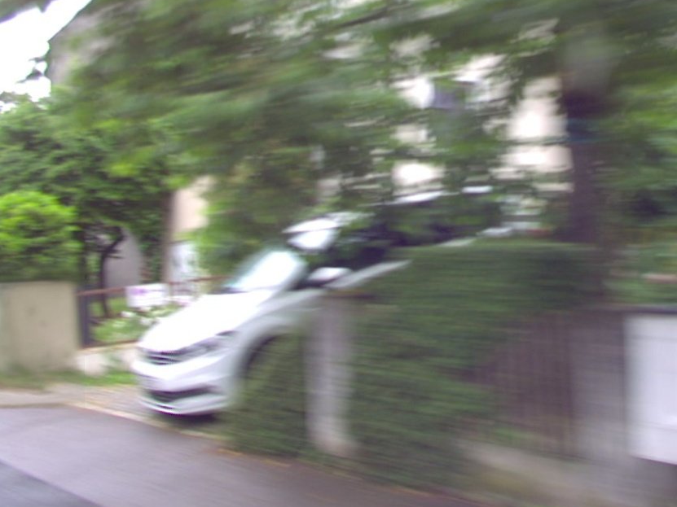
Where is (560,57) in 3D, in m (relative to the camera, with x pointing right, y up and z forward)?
(0.93, 0.80, 3.32)

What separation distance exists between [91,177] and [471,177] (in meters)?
13.5

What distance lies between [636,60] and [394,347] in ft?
6.85

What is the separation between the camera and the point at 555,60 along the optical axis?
3.32 metres

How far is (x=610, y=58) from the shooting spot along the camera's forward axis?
3.63 metres

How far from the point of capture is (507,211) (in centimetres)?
856

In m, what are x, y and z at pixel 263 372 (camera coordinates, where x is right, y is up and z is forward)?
(-0.61, -0.98, 7.01)

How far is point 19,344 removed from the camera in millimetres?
10117

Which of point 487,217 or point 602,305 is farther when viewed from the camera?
point 487,217

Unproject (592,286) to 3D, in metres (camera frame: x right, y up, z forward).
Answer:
(1.42, -0.18, 4.39)

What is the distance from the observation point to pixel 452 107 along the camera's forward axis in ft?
13.2

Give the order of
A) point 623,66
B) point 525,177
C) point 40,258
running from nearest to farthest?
point 623,66
point 525,177
point 40,258

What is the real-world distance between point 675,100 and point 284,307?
154 inches

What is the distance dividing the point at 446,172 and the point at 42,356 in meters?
5.52

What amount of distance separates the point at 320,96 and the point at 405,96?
3.36 ft

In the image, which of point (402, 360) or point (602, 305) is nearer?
point (602, 305)

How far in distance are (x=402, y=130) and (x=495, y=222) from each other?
2.45 m

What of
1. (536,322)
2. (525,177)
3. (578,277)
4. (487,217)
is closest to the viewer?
(536,322)

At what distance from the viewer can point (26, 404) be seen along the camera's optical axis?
957cm

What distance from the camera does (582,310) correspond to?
4.43 meters

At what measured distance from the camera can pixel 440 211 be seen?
6.55m

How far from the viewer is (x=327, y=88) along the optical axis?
14.3 feet

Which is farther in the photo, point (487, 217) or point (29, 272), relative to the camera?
point (29, 272)
